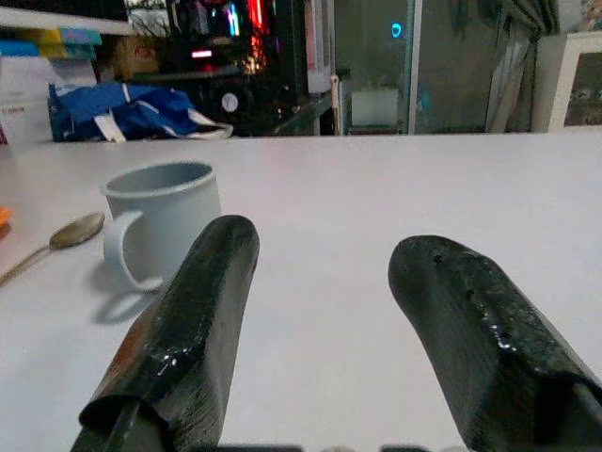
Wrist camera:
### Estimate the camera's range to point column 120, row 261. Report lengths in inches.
About 9.5 in from the camera.

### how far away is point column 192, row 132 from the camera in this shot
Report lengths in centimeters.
Close to 101.6 cm.

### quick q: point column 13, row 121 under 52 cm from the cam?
no

